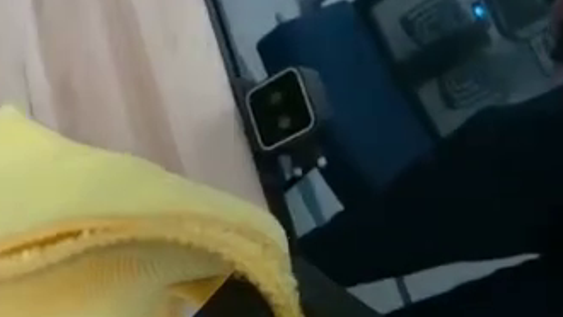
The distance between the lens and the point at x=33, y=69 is 0.26 meters.
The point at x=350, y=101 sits 1.31 meters from the camera.
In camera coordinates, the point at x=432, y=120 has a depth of 1.61 meters.
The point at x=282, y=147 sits 0.36 meters from the camera.
